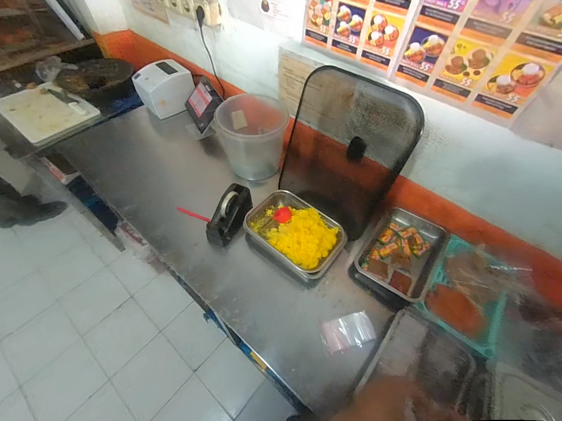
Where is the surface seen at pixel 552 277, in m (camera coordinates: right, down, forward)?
(0.731, 0.181, 0.678)

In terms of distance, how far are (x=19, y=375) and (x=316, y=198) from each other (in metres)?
1.68

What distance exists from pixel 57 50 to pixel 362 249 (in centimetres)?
170.4

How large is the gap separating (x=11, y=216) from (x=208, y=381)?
5.380 ft

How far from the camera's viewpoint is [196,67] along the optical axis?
1163mm

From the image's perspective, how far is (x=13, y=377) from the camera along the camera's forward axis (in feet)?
4.02

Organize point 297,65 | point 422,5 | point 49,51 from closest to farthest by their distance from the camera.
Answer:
point 422,5 → point 297,65 → point 49,51

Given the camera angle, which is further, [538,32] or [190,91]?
[190,91]

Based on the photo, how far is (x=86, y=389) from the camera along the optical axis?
1.19m

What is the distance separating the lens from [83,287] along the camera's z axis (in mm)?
1461

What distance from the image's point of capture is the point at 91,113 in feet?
3.76

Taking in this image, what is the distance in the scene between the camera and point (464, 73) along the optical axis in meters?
0.55

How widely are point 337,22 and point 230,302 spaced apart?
81.2 cm

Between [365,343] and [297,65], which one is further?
[297,65]

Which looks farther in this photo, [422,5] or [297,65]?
[297,65]

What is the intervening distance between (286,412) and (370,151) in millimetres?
1274

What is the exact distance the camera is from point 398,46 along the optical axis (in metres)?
0.60

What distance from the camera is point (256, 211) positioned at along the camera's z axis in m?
0.84

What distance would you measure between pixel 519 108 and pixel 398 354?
0.62 m

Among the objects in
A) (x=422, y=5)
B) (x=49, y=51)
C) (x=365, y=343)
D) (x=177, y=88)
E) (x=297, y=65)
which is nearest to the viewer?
(x=422, y=5)

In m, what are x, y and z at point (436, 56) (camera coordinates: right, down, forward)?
(0.350, -0.348, 0.568)

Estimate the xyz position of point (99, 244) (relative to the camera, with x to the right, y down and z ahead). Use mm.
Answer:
(-1220, 225, 1690)

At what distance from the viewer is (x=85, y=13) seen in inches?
48.25
